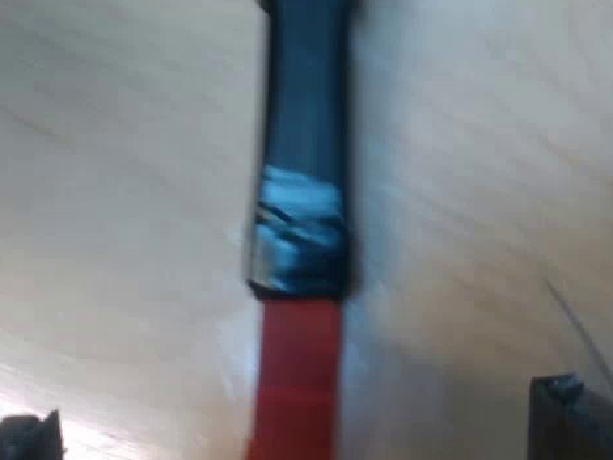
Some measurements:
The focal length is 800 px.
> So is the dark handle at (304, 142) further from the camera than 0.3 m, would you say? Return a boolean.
False
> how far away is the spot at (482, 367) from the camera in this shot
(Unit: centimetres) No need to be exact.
21
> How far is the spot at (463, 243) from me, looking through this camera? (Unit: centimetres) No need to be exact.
21
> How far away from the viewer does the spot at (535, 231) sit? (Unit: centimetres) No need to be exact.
21
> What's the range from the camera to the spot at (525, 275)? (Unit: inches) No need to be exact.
8
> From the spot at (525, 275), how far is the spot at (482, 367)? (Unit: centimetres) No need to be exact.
3
